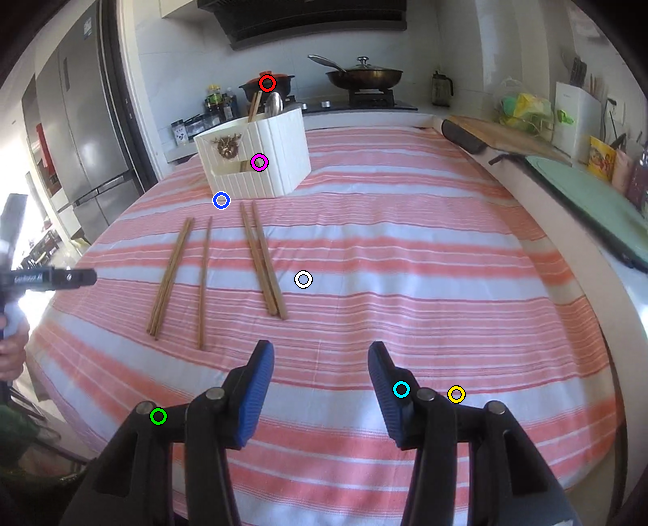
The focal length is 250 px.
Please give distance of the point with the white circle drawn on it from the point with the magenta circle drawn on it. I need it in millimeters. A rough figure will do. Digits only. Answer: 204
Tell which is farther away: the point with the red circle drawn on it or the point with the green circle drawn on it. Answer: point with the red circle drawn on it
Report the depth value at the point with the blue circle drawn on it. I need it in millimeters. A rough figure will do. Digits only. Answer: 397
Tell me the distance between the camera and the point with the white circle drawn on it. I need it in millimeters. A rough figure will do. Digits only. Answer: 230
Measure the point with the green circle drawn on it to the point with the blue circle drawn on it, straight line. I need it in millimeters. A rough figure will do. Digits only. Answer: 401
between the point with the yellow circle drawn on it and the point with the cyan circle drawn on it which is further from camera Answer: point with the yellow circle drawn on it
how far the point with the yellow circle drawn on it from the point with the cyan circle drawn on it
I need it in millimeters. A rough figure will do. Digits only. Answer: 89
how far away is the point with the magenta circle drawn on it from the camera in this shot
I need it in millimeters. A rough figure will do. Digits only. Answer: 322
